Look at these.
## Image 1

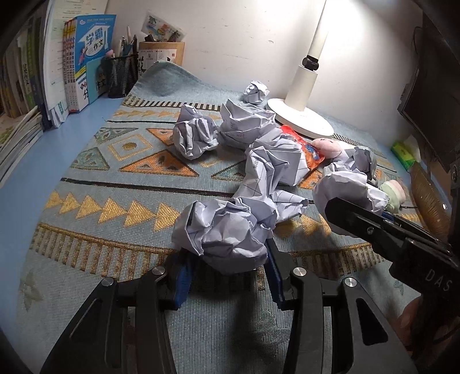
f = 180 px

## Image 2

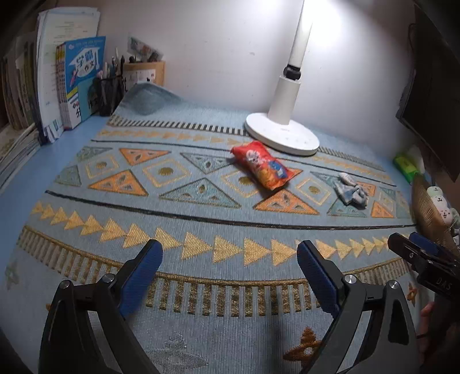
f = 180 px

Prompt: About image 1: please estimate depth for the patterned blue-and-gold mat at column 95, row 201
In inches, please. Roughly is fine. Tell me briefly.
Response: 5 inches or so.

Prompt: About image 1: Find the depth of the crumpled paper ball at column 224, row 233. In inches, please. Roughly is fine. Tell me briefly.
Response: Looks like 3 inches.

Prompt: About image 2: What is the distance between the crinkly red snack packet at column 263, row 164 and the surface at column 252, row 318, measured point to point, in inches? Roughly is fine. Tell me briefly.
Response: Around 6 inches.

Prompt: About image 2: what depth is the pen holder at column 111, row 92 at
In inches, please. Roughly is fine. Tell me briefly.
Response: Approximately 11 inches.

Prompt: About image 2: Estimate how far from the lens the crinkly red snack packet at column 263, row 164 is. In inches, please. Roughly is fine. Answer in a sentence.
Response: I'd estimate 8 inches.

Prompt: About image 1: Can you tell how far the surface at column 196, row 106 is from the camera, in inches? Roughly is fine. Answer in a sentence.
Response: Its depth is about 11 inches.

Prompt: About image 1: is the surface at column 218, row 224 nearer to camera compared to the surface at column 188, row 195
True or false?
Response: True

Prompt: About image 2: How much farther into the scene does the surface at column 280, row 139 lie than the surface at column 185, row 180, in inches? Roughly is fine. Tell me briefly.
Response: Just about 3 inches.

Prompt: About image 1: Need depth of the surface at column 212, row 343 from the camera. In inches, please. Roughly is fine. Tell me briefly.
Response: Somewhere near 3 inches.

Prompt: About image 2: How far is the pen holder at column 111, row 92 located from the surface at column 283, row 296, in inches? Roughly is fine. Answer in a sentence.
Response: My estimate is 18 inches.

